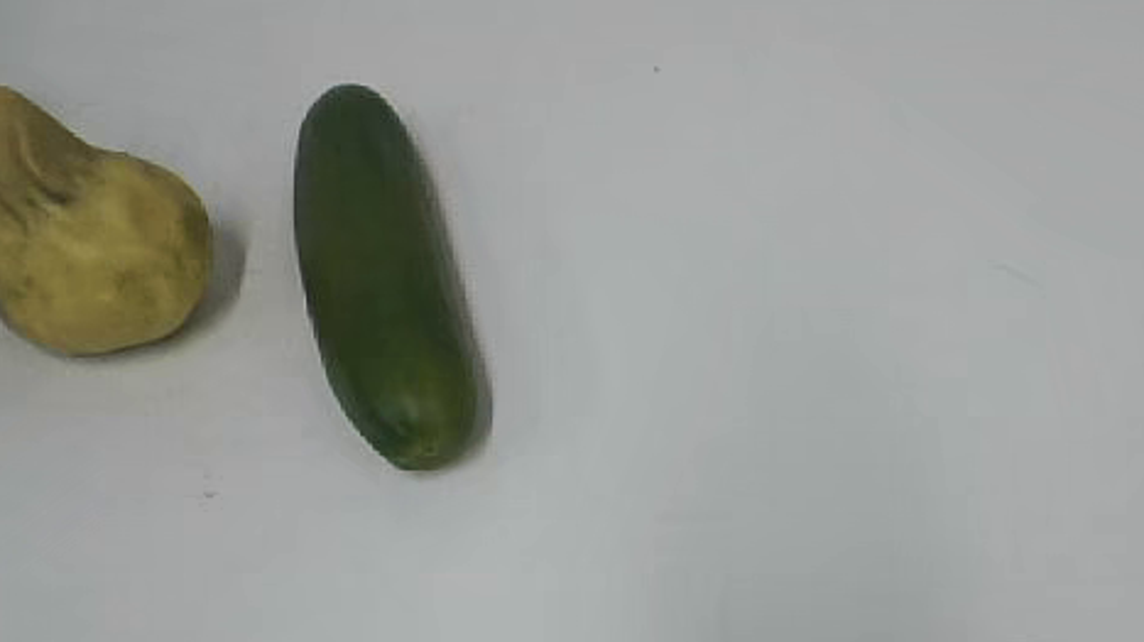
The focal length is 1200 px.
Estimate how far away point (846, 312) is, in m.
0.438
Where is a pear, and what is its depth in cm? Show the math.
Position in the image: (84, 241)
Opposite edges: (8, 325), (101, 147)
Size in pixels = √((101 − 8)² + (325 − 147)²) = 201 px
Real size ≈ 6.5 cm
Distance = focal length × real size ÷ size in pixels = 1200 × 6.5 ÷ 201 = 38.8 cm
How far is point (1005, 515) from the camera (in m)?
0.390
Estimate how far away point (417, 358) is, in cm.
37.8
